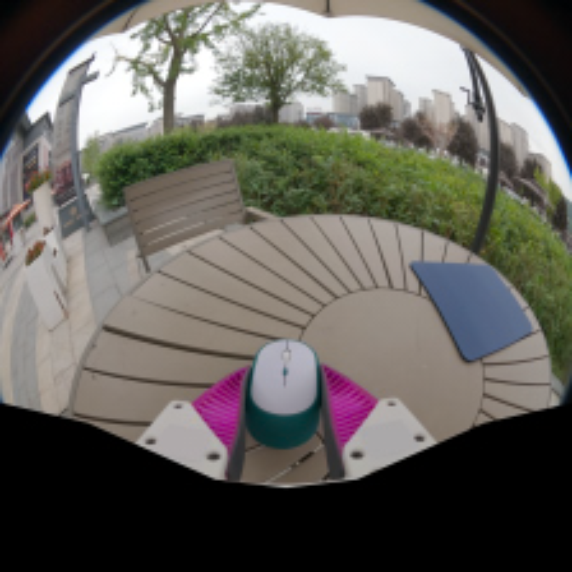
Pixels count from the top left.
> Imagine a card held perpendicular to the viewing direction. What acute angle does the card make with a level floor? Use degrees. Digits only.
51
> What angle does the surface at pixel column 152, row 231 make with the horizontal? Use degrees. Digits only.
72
